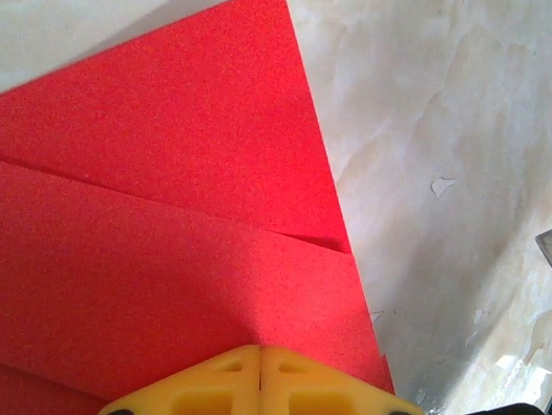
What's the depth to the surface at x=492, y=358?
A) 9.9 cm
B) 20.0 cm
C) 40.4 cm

B

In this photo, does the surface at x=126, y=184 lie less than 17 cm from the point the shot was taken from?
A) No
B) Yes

B

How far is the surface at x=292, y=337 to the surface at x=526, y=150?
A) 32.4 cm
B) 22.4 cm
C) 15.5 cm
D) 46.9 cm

C

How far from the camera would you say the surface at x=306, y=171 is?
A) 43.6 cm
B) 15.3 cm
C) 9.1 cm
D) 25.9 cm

C

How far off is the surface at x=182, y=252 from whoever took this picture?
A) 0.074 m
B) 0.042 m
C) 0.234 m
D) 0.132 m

A

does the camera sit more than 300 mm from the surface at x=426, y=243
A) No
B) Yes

A

